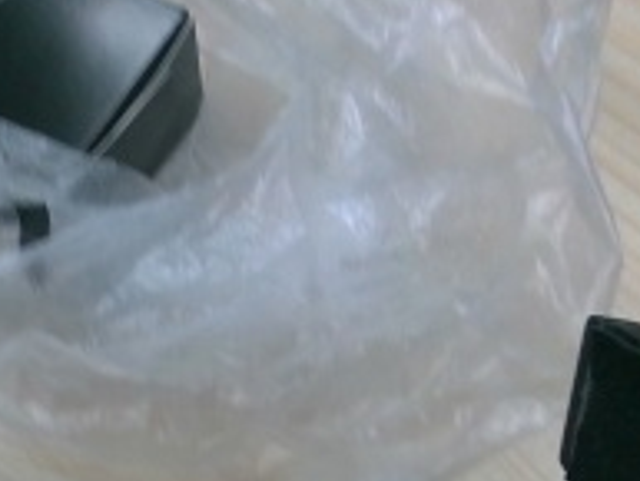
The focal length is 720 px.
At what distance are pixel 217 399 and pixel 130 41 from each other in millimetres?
88

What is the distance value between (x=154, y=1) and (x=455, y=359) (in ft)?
0.368

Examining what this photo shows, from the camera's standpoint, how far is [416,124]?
21.1cm

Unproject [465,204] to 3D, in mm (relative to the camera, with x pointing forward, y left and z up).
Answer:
(207, -38, 9)

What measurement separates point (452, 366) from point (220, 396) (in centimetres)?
5.8

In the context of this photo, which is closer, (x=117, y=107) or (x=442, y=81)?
(x=117, y=107)

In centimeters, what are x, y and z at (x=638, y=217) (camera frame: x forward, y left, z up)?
(21.1, -8.1, 0.5)

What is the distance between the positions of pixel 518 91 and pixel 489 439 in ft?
0.328

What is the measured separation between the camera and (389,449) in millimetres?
178

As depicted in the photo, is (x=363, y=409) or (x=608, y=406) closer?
(x=608, y=406)

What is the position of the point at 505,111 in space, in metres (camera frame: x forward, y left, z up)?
(0.220, -0.050, 0.036)

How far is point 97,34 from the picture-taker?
15.3 centimetres

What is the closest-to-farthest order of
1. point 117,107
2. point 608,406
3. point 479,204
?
point 608,406 < point 117,107 < point 479,204

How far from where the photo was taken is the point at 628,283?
20.3 cm

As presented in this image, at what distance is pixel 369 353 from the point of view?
187mm

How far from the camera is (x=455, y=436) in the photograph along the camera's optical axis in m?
0.182

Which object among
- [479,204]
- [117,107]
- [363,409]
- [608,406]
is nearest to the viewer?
[608,406]

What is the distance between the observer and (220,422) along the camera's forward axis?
17.6cm

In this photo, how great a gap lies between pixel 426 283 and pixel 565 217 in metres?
0.042

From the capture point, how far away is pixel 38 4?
154 mm

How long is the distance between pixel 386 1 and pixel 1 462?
169 millimetres

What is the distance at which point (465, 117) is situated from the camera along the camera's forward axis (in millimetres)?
218

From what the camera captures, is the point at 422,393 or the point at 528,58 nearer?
the point at 422,393
